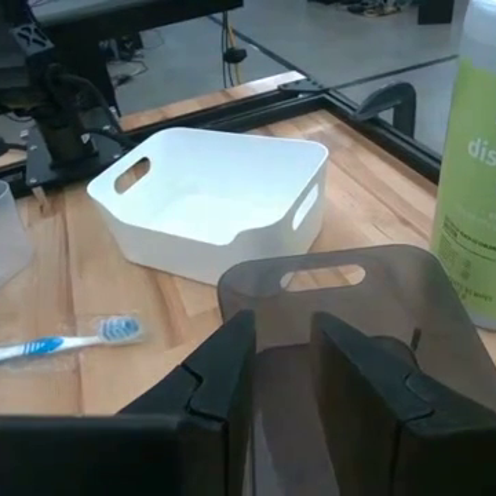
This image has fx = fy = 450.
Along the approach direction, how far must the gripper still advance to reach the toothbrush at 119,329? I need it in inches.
Roughly 8.5 inches.
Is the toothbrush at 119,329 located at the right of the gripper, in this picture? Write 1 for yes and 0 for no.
0
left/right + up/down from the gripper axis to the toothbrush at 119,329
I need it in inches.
Left: 4.5 inches, then down: 5.1 inches.
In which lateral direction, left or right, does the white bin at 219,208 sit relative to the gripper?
Left.
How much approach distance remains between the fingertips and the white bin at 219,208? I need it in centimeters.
Roughly 37.5 centimeters.
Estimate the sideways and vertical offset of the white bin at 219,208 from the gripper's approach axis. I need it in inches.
Left: 1.7 inches, then down: 2.9 inches.
